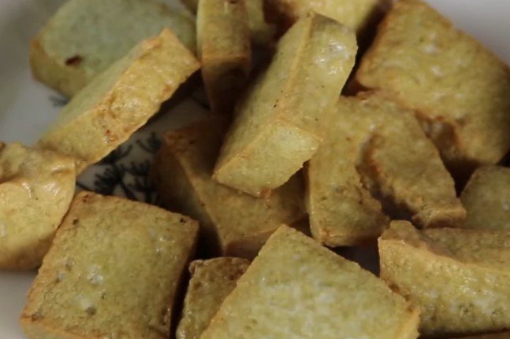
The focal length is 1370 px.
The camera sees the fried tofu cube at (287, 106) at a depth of twenty-four centimetres.
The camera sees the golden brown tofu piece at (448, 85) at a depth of twenty-seven centimetres.
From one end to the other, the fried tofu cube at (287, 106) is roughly three centimetres.
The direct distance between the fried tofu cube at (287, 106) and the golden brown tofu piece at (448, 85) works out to four centimetres.
